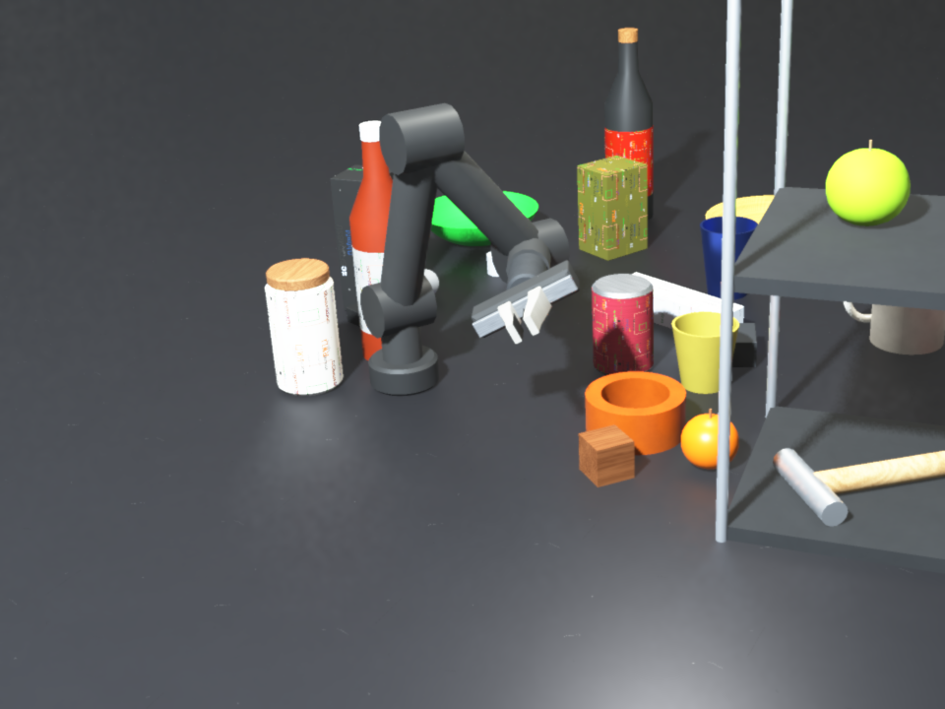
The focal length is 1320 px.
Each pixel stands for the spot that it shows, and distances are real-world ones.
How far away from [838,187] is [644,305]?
15.00 inches

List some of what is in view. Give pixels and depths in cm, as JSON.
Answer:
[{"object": "bottle", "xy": [630, 112], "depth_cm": 205.5}]

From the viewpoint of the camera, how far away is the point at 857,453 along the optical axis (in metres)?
1.37

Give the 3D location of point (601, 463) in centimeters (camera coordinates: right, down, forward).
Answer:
(13.3, 11.2, 136.1)

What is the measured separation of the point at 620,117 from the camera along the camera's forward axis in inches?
81.15

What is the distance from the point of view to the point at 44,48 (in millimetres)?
3833

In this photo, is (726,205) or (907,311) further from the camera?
(907,311)

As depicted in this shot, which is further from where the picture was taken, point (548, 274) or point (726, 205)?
point (548, 274)

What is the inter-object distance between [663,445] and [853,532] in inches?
9.95

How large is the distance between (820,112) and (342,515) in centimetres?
171.4

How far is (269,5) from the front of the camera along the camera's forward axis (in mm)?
4317

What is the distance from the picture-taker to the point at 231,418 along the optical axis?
5.131ft

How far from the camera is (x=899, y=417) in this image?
147.4 cm

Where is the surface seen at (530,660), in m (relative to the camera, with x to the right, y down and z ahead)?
(0.049, 0.258, 1.115)

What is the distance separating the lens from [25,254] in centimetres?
215.7

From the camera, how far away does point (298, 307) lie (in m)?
1.56

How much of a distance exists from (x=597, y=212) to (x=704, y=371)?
0.49 metres

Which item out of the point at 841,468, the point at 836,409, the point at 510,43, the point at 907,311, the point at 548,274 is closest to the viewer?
the point at 841,468
